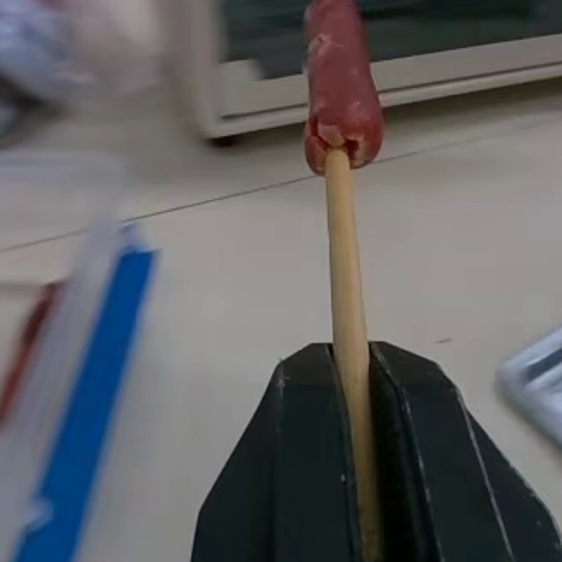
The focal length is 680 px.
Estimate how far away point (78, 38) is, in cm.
38.0
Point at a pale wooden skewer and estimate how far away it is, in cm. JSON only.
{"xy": [349, 326], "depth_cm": 9.5}
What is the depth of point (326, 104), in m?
0.13
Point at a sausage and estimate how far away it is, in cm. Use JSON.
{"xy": [345, 111], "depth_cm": 12.3}
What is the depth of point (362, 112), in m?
0.12
